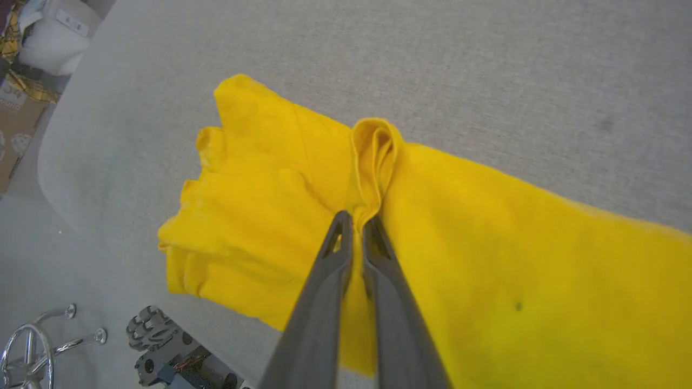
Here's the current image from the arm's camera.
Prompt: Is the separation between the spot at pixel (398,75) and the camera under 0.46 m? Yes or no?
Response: yes

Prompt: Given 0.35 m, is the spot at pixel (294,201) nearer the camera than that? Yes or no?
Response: yes

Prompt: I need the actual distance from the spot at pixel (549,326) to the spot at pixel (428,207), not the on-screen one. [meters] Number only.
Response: 0.075

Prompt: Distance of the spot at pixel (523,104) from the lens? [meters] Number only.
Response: 0.159

